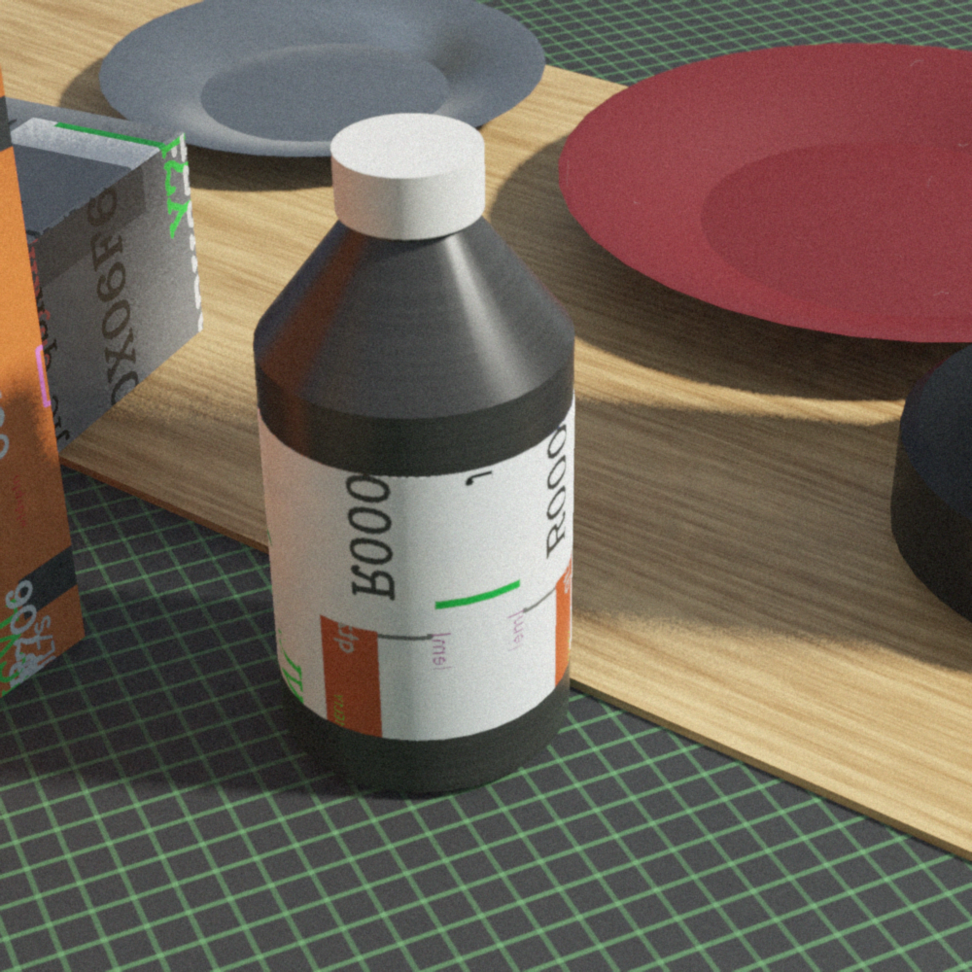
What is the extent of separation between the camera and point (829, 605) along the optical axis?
51.5cm

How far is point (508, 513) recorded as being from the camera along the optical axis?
427 millimetres

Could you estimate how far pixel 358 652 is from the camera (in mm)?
442

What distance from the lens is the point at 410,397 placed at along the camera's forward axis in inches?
16.03

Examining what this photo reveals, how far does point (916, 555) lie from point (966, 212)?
205 millimetres

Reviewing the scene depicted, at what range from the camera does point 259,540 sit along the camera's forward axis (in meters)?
0.541

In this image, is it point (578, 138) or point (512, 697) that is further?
point (578, 138)

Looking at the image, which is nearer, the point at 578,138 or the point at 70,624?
the point at 70,624

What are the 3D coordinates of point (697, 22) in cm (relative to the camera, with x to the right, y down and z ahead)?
(8.5, -18.6, 84.1)

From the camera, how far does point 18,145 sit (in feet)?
1.932

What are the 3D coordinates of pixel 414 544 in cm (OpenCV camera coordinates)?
(-1.4, 1.2, 42.3)

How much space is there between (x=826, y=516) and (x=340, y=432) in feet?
0.590

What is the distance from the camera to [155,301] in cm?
60.3

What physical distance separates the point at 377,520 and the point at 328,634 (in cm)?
3.5

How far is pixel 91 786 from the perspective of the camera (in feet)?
1.532

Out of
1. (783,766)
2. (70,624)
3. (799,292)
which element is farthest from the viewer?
(799,292)

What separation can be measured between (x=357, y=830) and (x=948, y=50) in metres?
0.423

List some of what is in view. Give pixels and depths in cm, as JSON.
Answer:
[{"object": "plate", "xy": [317, 69], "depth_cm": 78.9}]
